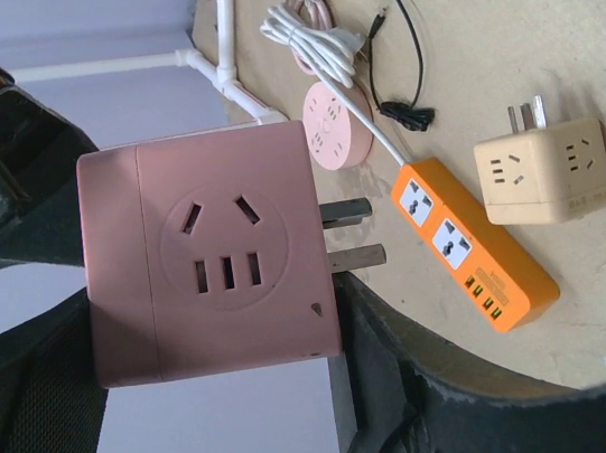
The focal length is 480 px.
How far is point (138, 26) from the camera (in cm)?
100.4
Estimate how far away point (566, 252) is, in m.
0.343
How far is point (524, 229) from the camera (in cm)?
37.0
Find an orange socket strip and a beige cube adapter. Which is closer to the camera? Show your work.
Orange socket strip: pixel (499, 274), depth ≈ 36.3 cm
Beige cube adapter: pixel (544, 177), depth ≈ 28.2 cm
Depths: 28.2 < 36.3
Closer: beige cube adapter
